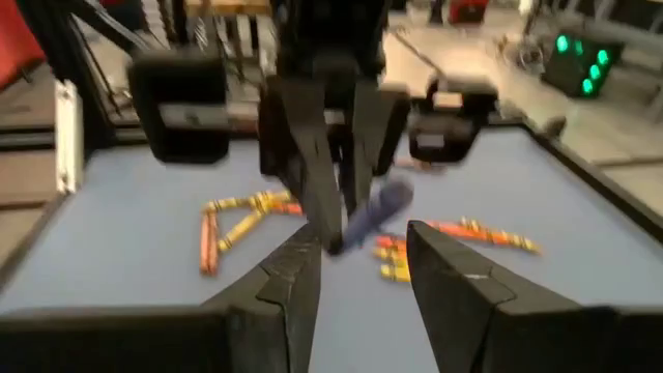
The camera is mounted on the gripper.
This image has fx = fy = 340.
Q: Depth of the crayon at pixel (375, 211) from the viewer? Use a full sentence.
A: The distance from the camera to the crayon at pixel (375, 211) is 103 millimeters.
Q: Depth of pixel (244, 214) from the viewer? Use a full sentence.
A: The distance from the camera to pixel (244, 214) is 421 millimeters.
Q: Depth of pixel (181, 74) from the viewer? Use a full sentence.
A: The distance from the camera to pixel (181, 74) is 152 millimeters.
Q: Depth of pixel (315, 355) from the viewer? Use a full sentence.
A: The distance from the camera to pixel (315, 355) is 285 millimeters.
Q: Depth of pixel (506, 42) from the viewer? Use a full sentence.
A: The distance from the camera to pixel (506, 42) is 3914 millimeters.
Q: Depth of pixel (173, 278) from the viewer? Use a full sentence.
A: The distance from the camera to pixel (173, 278) is 345 millimeters.
